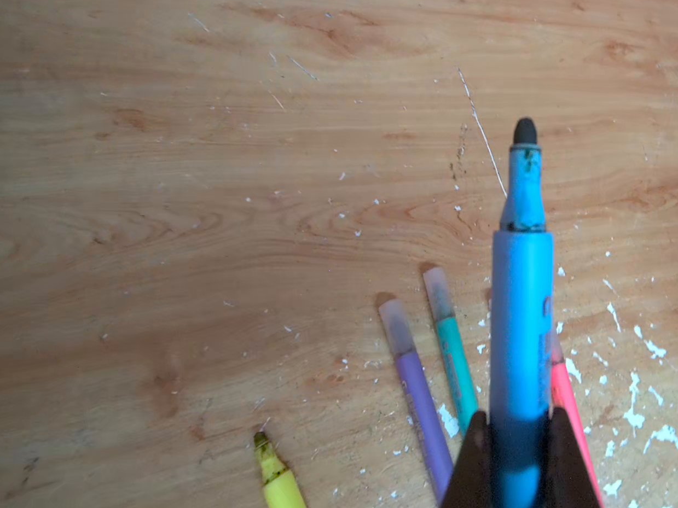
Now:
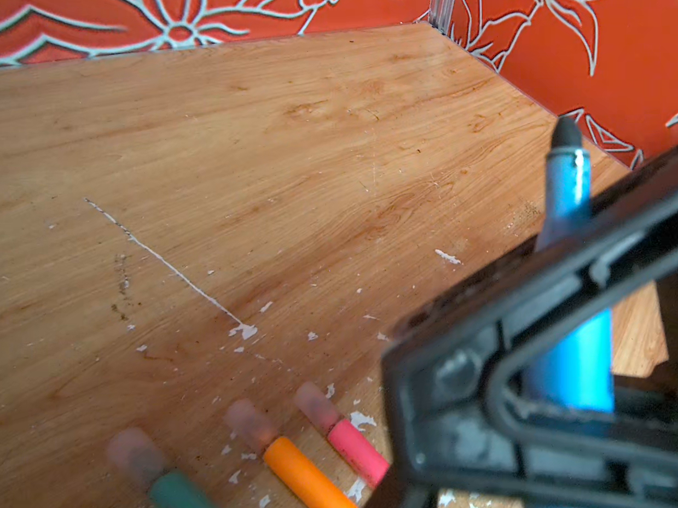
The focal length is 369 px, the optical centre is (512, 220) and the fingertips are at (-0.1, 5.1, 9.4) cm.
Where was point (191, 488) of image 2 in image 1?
[457, 335]
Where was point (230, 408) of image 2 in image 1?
[492, 292]
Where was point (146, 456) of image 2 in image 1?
[442, 295]
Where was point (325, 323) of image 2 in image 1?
[573, 267]
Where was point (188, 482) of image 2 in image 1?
[457, 330]
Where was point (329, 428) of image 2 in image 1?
[552, 363]
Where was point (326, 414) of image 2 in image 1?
[553, 349]
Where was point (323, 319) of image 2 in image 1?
[572, 262]
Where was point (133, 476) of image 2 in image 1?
[432, 303]
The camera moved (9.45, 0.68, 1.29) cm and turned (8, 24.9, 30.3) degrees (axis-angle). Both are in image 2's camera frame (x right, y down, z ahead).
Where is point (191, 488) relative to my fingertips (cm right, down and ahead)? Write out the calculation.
In image 1: (457, 335)
Lens distortion: small
Without the rotation = (457, 335) rotated by (-8, -24.9, -30.3) degrees = (370, 475)
Disparity in x = 370 − 191 = 179 px
Pixels from centre = 370 − 512 = -142 px
Depth = (focal length × move right − pixels from centre × move ahead) / disparity = (369 × 9.45 − (-142) × 1.29) / 179 = (3487.05 − (-183.18)) / 179 = 3670.23 / 179 = 20.5 cm
Right of the camera ≈ -17.9 cm
Down from the camera ≈ 13.9 cm
Offset = (right, down, depth) − fingertips = (-17.9, 13.9, 20.5) − (-0.1, 5.1, 9.4) = (-17.8, 8.8, 11.1) cm
Would the fingertips close on that exact spot? no
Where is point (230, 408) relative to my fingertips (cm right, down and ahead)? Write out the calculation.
In image 1: (492, 292)
Lens distortion: small
Without the rotation = (492, 292) rotated by (-8, -24.9, -30.3) degrees = (383, 402)
Disparity in x = 383 − 230 = 153 px
Pixels from centre = 383 − 512 = -129 px
Depth = (focal length × move right − pixels from centre × move ahead) / disparity = (369 × 9.45 − (-129) × 1.29) / 153 = (3487.05 − (-166.41)) / 153 = 3653.46 / 153 = 23.9 cm
Right of the camera ≈ -18.4 cm
Down from the camera ≈ 11.4 cm
Offset = (right, down, depth) − fingertips = (-18.4, 11.4, 23.9) − (-0.1, 5.1, 9.4) = (-18.3, 6.3, 14.5) cm
Would the fingertips close on that exact spot? no
